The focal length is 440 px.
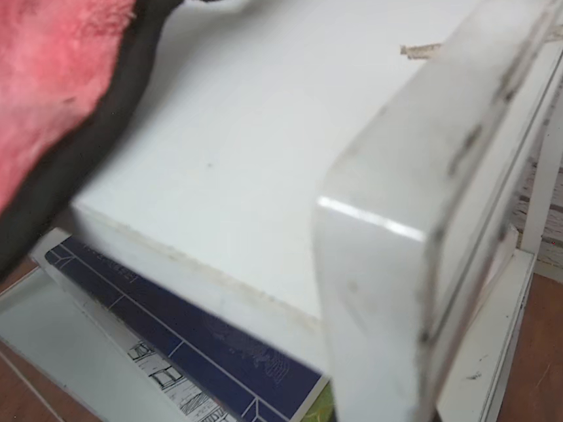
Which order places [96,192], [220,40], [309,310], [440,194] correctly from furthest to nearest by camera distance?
[220,40]
[96,192]
[309,310]
[440,194]

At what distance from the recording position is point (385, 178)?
47 mm

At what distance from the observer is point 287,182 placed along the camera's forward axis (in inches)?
3.39

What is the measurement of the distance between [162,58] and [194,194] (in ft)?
0.191

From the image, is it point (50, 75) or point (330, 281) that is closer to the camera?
point (330, 281)

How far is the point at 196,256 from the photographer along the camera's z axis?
7.8cm

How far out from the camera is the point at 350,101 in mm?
101

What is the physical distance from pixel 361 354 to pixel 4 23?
106mm

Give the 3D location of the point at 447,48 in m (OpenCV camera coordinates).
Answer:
(0.025, -0.024, 0.063)

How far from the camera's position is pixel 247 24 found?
140 millimetres

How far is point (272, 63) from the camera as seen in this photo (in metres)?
0.120

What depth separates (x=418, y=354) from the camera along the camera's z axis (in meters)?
0.049

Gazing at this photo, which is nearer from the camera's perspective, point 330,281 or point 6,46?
point 330,281

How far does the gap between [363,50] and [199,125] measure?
0.049 metres

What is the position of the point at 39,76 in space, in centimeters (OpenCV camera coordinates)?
(-5.0, -2.7, 10.9)

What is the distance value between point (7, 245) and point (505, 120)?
87 mm

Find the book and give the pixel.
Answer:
(188, 337)

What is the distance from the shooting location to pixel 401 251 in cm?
4.3
